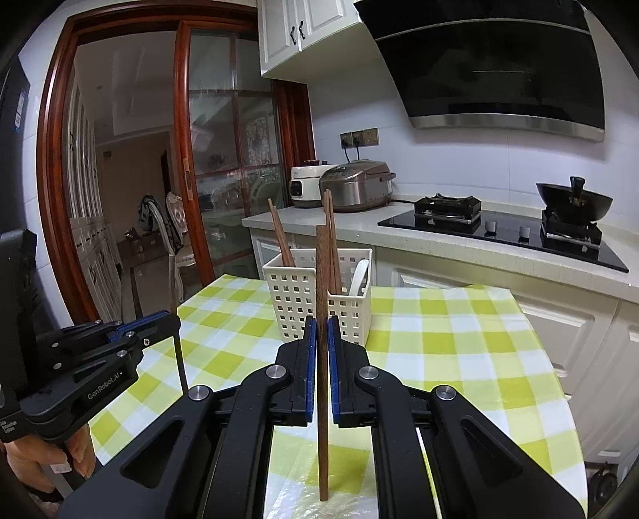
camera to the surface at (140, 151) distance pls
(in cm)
374.1 centimetres
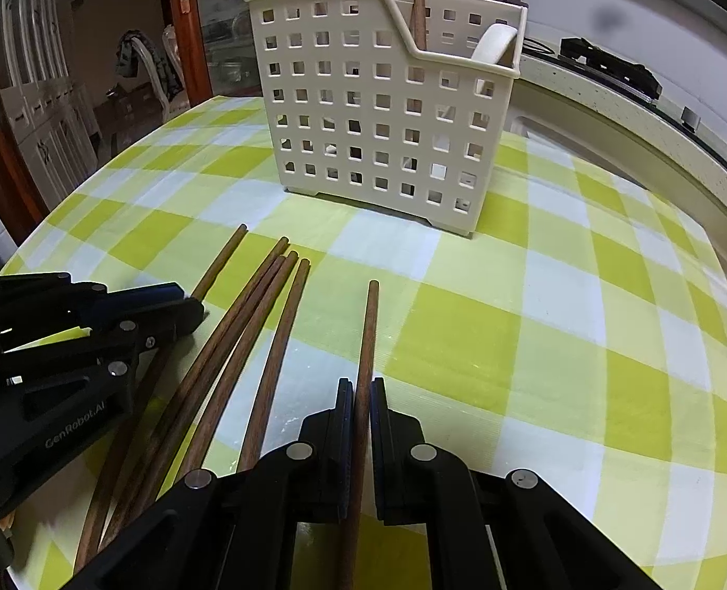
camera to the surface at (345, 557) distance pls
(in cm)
8.8 centimetres
